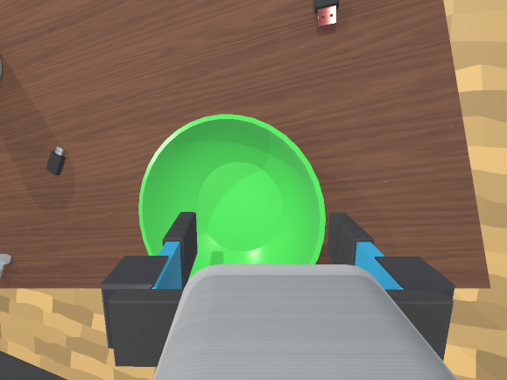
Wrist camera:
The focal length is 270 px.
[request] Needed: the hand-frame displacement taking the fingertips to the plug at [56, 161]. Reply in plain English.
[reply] Approximately 191 millimetres to the left, 16 millimetres up and 126 millimetres forward.
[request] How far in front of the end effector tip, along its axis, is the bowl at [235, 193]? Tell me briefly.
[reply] 67 millimetres from the fingertips.
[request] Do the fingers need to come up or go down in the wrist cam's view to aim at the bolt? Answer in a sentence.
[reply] That's a move down.
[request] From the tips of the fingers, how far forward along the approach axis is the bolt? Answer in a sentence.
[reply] It's 122 millimetres.
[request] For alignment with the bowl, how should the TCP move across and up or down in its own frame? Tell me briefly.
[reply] Approximately 16 millimetres to the left and 1 millimetre up.
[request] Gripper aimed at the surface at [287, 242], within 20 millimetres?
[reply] no
